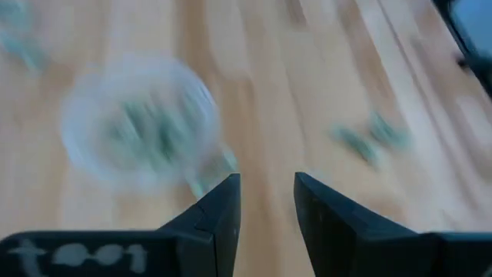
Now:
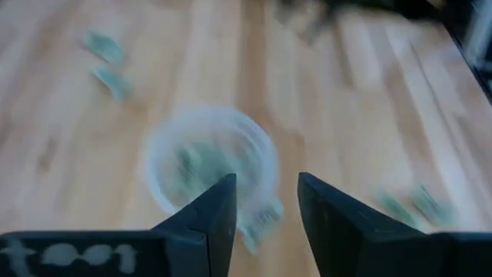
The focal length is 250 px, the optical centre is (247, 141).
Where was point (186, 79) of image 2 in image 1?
[115, 37]
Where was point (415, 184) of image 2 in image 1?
[372, 114]
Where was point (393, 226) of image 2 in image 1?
on the gripper
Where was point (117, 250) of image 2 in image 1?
on the gripper
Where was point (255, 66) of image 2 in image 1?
[194, 13]
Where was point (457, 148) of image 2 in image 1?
[415, 76]
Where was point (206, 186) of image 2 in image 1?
[145, 147]
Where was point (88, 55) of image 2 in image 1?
out of view
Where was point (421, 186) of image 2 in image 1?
[377, 115]
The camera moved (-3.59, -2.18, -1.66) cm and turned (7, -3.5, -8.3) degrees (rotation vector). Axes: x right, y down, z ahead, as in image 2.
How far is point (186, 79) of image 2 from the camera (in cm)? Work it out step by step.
In image 1: (115, 37)
Lens distortion: small
With the camera's turn undone = (115, 37) rotated by (-7, 3.5, 8.3) degrees = (152, 58)
Disparity in x = 152 - 186 = -34 px
Pixels from centre = 152 - 247 = -95 px
Depth = (focal length * move right - pixels from centre * move ahead) / disparity = (250 * (-3.59) - (-95) * (-1.66)) / (-34) = (-897.5 - 157.7) / (-34) = -1055.2 / (-34) = 31.0 cm
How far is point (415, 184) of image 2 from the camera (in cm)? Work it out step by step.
In image 1: (372, 114)
Lens distortion: small
With the camera's turn undone = (372, 114) rotated by (-7, 3.5, 8.3) degrees = (392, 164)
Disparity in x = 392 - 415 = -23 px
Pixels from centre = 392 - 247 = 145 px
Depth = (focal length * move right - pixels from centre * move ahead) / disparity = (250 * (-3.59) - 145 * (-1.66)) / (-23) = (-897.5 - (-240.7)) / (-23) = -656.8 / (-23) = 28.6 cm
